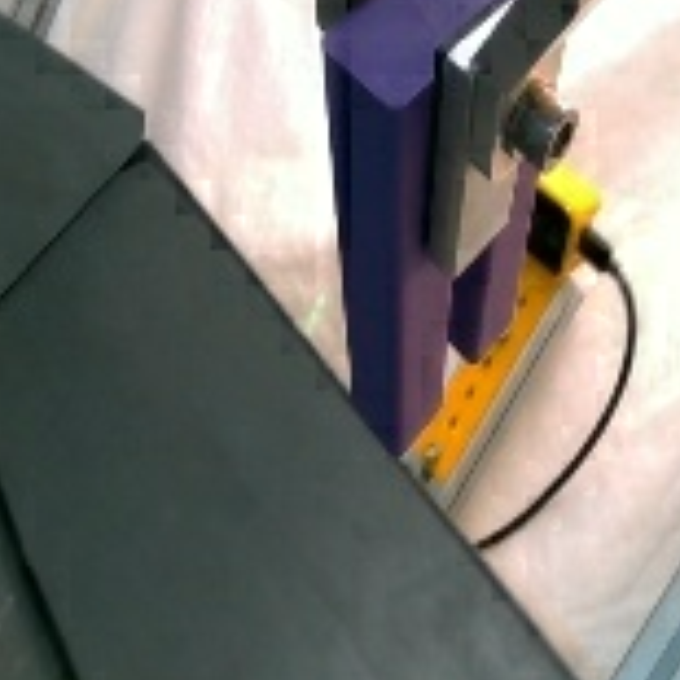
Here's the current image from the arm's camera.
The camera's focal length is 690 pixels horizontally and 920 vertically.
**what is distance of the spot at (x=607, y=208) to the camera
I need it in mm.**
483 millimetres.

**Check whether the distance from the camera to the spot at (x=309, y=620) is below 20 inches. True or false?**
True.

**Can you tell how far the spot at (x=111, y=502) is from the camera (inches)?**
16.4 inches.

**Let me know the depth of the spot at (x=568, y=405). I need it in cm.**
47.5 centimetres.

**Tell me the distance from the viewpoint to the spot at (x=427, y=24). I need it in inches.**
5.1 inches.

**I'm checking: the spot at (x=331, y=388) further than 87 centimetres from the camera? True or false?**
False.

